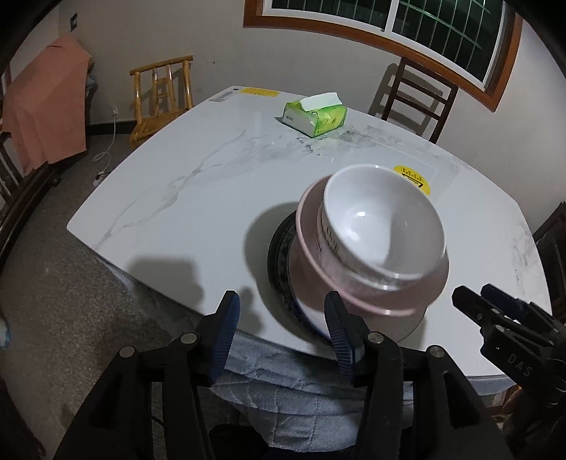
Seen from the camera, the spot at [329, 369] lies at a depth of 8.4 inches.
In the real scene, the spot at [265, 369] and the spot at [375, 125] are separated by 26.1 inches, point to point.
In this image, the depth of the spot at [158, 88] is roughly 38.4 inches.
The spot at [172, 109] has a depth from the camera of 42.2 inches.
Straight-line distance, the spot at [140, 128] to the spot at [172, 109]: 10.4 inches.
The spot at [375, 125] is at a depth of 21.4 inches.
